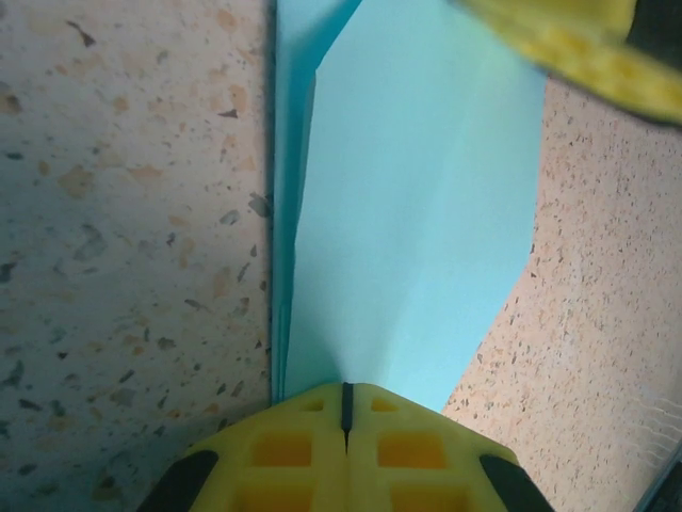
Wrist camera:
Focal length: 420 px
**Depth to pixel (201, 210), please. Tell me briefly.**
0.068m or so.

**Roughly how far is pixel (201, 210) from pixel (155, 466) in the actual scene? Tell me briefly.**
Approximately 0.044m.

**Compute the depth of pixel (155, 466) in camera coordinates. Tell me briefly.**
Close to 0.070m.

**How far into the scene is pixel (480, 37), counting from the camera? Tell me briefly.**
Estimated at 0.103m.

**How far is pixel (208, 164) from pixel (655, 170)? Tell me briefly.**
Looks like 0.234m.

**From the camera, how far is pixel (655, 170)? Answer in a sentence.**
The depth is 0.211m.

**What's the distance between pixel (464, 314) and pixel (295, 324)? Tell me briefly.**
Best guess: 0.059m.

